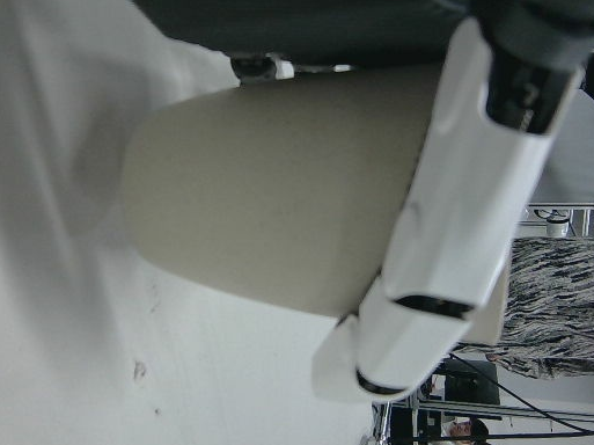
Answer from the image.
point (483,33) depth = 7.4 centimeters
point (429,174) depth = 8.7 centimeters
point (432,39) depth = 9.7 centimeters
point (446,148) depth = 8.3 centimeters
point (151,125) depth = 15.1 centimeters
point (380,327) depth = 10.4 centimeters
